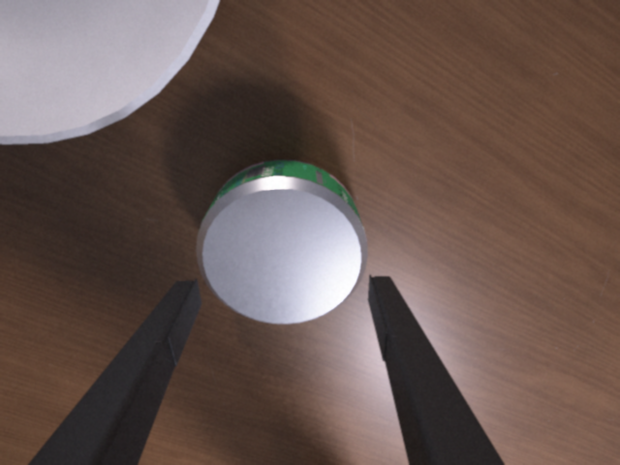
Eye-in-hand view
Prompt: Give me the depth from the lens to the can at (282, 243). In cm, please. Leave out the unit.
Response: 17.5

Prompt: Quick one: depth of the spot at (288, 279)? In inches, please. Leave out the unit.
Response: 7.3

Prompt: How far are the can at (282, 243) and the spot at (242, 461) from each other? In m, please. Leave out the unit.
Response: 0.237

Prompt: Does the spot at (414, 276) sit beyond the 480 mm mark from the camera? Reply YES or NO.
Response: NO

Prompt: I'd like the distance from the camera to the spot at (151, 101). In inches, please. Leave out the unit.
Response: 7.0

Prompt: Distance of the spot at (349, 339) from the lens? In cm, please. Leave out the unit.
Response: 25.0

